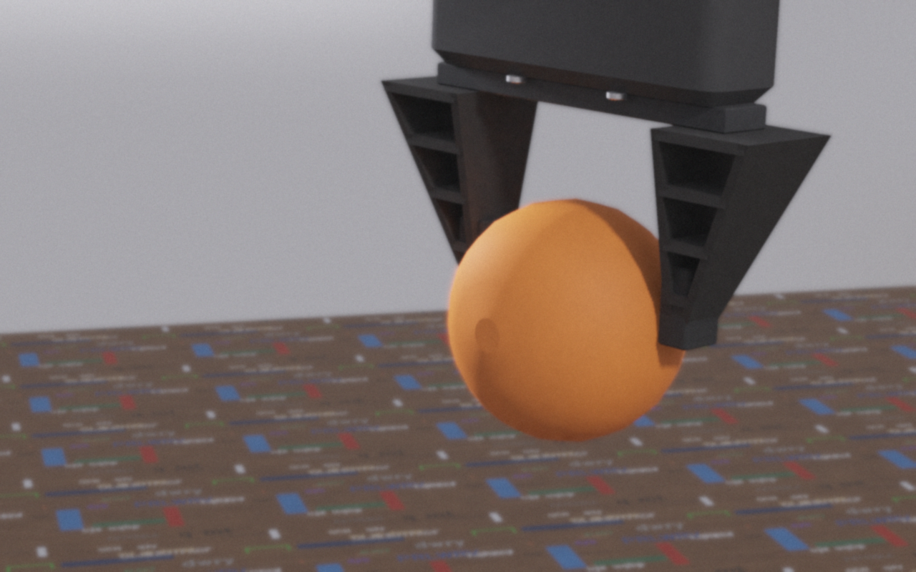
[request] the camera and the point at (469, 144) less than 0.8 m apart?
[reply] yep
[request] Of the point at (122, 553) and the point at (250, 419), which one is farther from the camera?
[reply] the point at (250, 419)
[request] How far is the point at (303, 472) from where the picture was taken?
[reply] about 3.74 m
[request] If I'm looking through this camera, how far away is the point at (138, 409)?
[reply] about 4.13 m
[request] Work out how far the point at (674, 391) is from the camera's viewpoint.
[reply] about 4.27 m
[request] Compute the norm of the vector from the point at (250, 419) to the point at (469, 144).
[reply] about 3.54 m
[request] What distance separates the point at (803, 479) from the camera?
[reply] about 3.71 m
